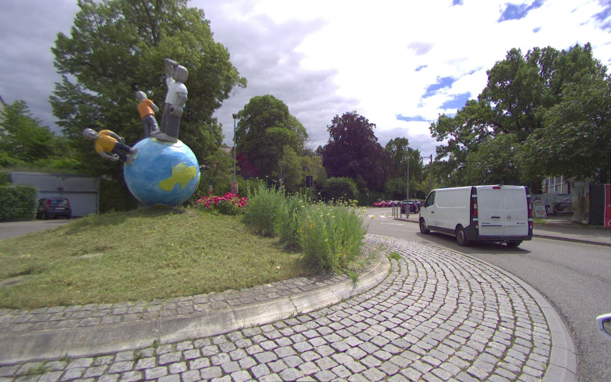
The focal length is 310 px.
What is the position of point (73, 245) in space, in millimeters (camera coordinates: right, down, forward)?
(-4118, 878, 5519)

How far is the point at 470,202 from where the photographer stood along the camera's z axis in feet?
31.4

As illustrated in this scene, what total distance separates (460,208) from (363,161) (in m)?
62.0

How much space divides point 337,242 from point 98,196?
95.1 feet

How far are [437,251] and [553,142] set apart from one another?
11908mm

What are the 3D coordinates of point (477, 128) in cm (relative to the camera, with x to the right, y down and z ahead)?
(2123, -778, 3911)

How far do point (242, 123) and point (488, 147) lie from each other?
31669 millimetres

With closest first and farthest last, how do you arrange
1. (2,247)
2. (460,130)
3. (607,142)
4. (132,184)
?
1. (2,247)
2. (132,184)
3. (607,142)
4. (460,130)

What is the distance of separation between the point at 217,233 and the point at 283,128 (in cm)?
3745

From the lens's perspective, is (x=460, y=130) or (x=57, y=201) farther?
(x=460, y=130)

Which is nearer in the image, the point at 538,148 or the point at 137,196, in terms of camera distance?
the point at 137,196

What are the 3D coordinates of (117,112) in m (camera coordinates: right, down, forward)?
(-15.46, -6.33, 25.43)

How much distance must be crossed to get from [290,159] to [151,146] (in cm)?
2852

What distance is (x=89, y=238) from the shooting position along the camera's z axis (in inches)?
227

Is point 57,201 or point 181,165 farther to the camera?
point 57,201

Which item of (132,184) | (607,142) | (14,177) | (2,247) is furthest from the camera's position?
(14,177)

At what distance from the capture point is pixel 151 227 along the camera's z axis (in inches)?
251

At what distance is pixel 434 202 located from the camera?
487 inches

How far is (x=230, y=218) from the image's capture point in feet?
27.6

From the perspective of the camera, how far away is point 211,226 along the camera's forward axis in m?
6.97

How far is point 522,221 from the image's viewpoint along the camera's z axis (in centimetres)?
932

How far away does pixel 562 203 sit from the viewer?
3019 centimetres

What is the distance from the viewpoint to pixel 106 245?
5530mm
